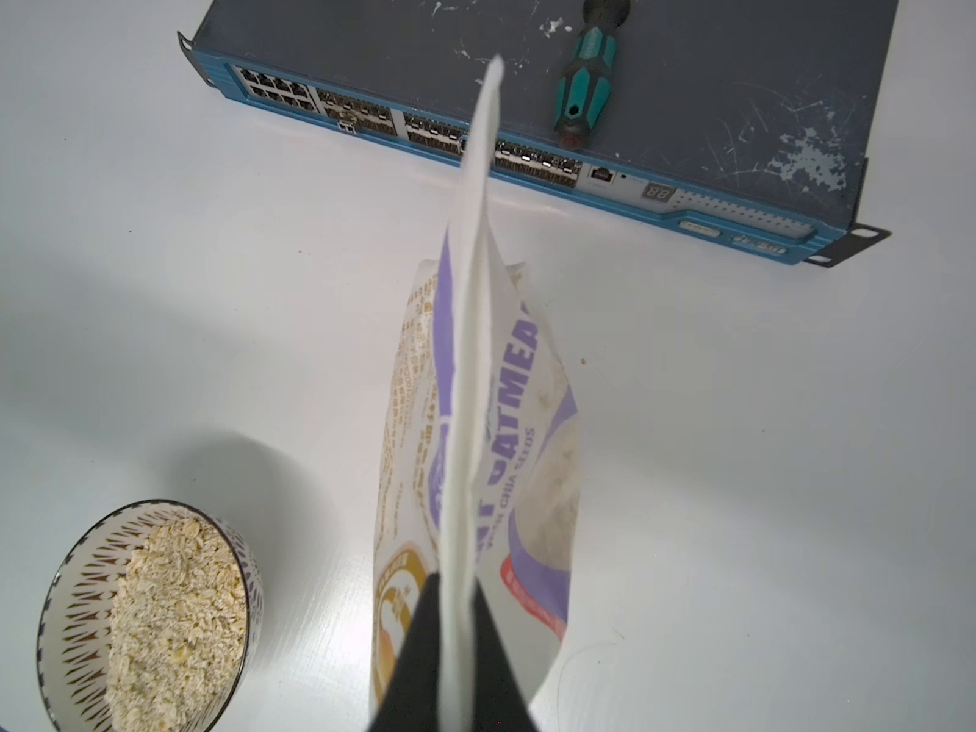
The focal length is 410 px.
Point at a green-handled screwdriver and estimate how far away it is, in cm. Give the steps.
Pixel: (582, 87)
Opposite edges: (566, 67), (610, 77)
Apparent size = √((610 − 566)² + (77 − 67)²) = 45 px
Physical size ≈ 2.5 cm
Distance = focal length × physical size ÷ apparent size = 410 × 2.5 ÷ 45 = 22.8 cm
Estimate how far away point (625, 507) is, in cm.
24.8
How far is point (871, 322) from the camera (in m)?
0.255
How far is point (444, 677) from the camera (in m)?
0.064
